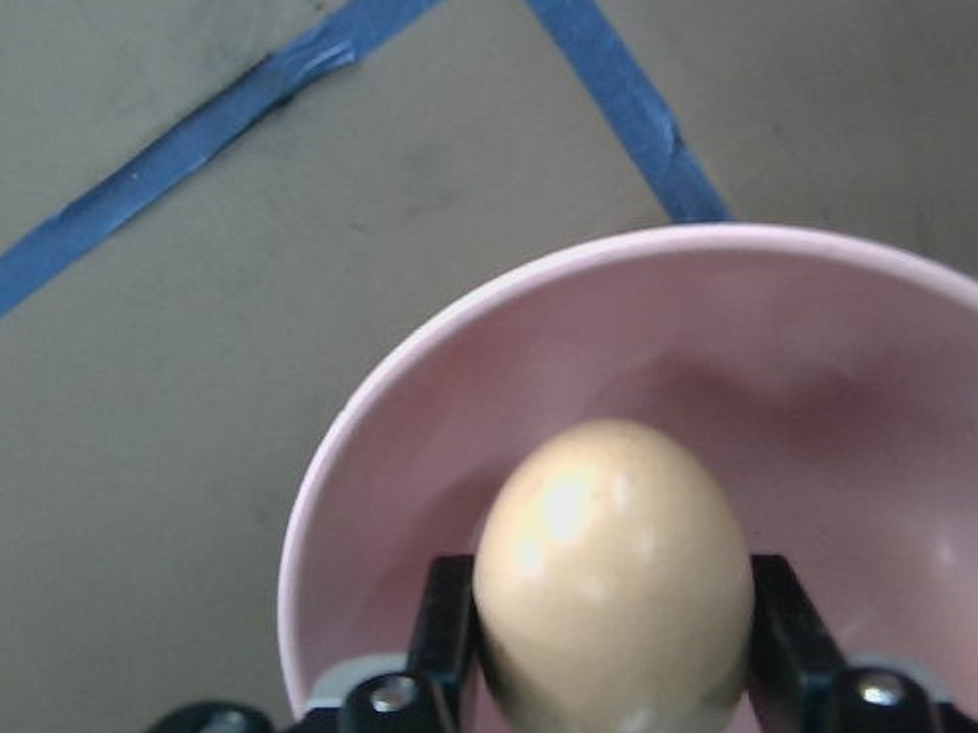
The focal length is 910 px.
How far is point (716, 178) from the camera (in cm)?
17.1
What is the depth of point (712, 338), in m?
0.165
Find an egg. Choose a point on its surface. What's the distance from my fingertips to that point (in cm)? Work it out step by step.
Where the fingertips would meet: at (607, 609), depth: about 16.0 cm
Egg: at (613, 564), depth: about 13.0 cm
Forward = object depth - fingertip depth = 13.0 - 16.0 = -3.0 cm
Right of the fingertips: about -0.1 cm
Down from the fingertips: about -1.8 cm
Total distance = sqrt(forward^2 + right^2 + down^2) = sqrt((-3.0)^2 + (-0.1)^2 + (-1.8)^2) = 3.5 cm
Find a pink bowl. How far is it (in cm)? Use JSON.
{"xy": [955, 481], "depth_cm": 15.7}
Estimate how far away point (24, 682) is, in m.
0.220
